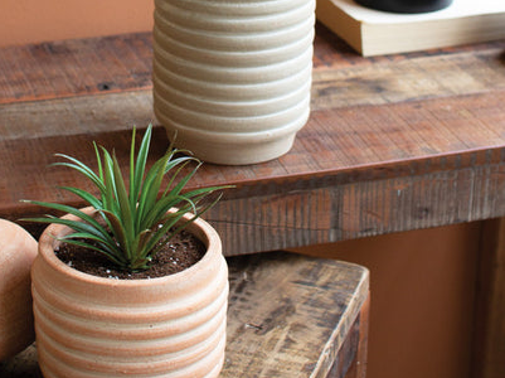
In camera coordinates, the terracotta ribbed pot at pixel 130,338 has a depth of 116.7 cm.
